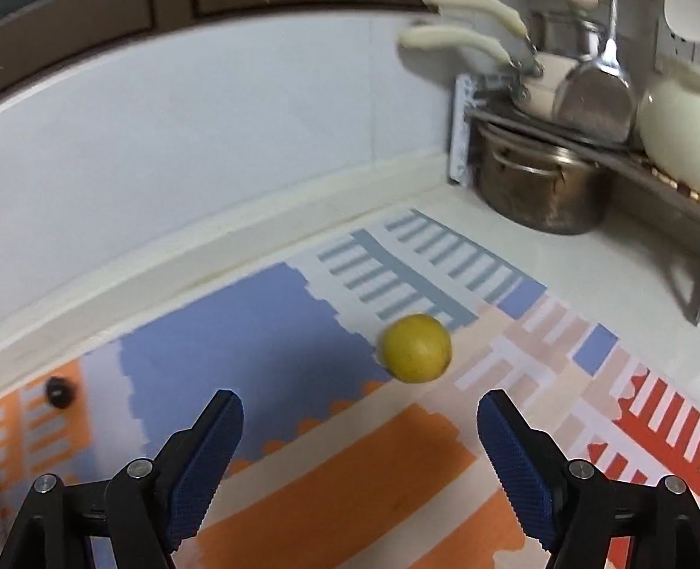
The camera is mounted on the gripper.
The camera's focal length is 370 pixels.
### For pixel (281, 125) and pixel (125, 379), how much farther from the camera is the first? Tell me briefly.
Pixel (281, 125) is farther by 3.0 in.

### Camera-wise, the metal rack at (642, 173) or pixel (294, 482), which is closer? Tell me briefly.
Pixel (294, 482), by the look of it.

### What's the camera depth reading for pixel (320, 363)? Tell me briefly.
Estimated at 10.8 in.

